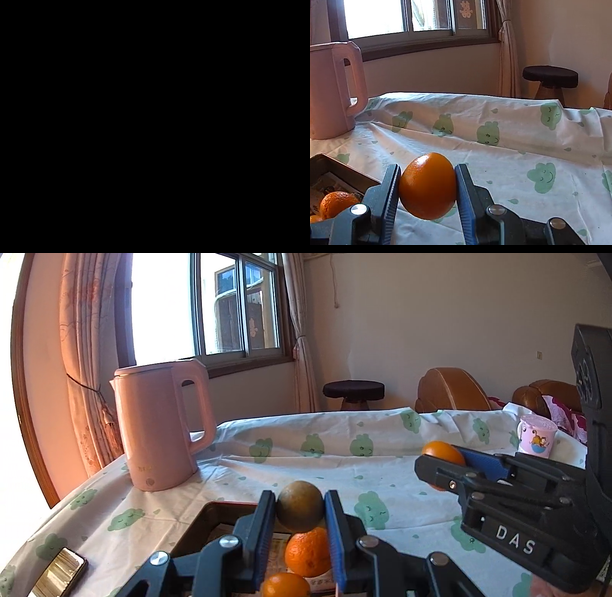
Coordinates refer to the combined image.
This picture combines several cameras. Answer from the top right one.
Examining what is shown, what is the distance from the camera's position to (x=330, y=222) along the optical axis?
0.067 m

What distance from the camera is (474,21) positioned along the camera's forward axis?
2025mm

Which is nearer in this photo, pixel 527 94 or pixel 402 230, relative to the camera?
pixel 402 230

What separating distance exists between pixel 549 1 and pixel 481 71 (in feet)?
3.989

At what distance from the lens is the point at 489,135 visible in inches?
14.93

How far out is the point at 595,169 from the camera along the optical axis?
284 mm

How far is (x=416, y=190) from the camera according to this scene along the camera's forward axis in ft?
0.329

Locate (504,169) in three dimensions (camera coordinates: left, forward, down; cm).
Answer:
(-6.8, 30.9, 7.2)

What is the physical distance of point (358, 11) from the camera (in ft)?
3.572

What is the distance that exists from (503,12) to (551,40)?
0.652 metres

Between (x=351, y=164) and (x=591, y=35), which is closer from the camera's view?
(x=351, y=164)

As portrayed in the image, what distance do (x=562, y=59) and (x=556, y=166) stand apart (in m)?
2.258

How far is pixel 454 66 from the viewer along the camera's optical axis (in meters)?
1.786

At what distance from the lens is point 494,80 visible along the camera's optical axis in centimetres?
232.4

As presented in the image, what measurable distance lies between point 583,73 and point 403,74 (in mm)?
1940

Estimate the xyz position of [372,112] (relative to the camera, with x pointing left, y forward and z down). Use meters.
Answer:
(0.216, 0.473, -0.025)
